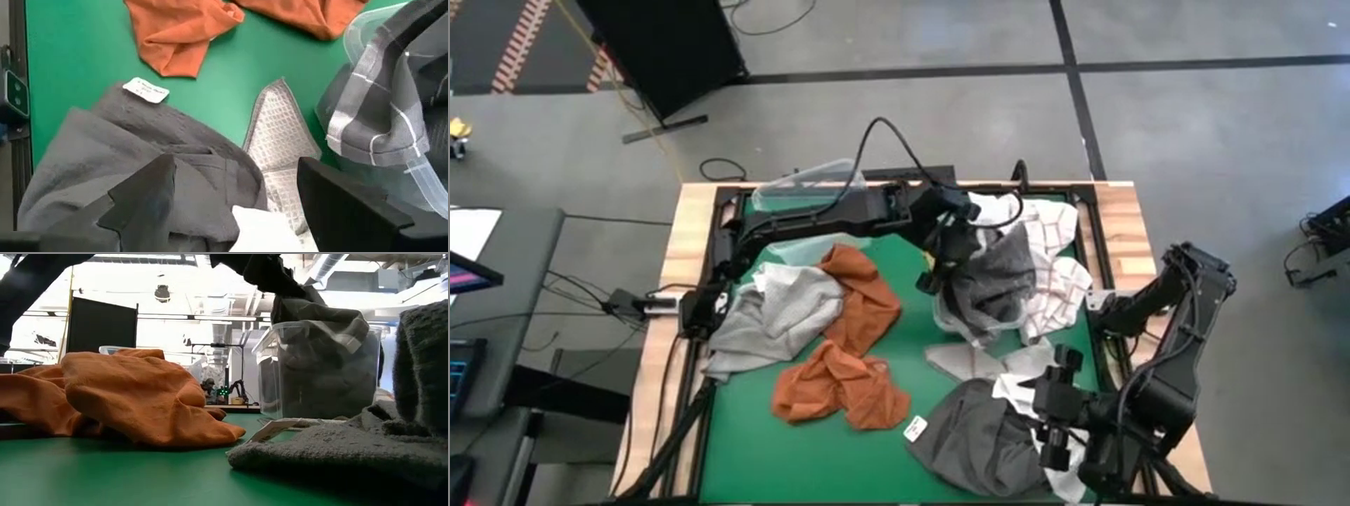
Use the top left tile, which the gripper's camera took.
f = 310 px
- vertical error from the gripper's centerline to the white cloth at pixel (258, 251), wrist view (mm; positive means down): 158
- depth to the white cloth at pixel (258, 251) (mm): 277
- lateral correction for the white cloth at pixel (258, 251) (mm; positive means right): 36
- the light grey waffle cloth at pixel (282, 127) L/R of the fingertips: right
